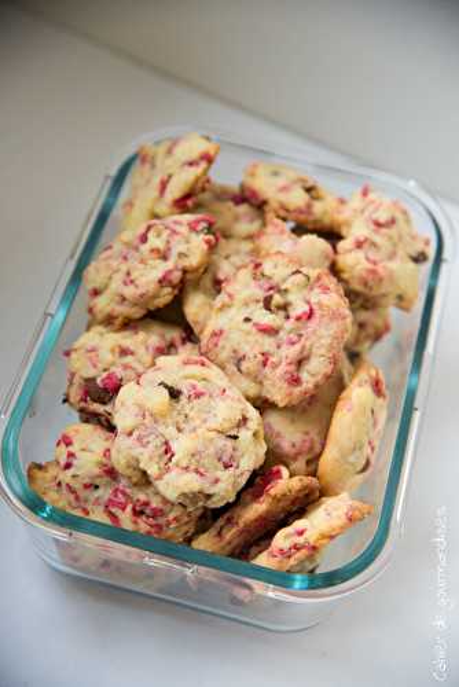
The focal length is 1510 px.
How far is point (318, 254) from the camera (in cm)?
58.6
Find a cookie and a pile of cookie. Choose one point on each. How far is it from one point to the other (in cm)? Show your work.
Cookie: pixel (106, 488), depth ≈ 54.8 cm
Pile of cookie: pixel (231, 360), depth ≈ 56.0 cm
Gap across the image ≈ 6.5 cm
Depth gap = 56.0 - 54.8 = 1.2 cm
Total distance = sqrt(gap across the image^2 + depth gap^2) = sqrt(6.5^2 + 1.2^2) = 6.6 cm
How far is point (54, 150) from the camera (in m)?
0.726
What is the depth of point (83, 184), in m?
0.718
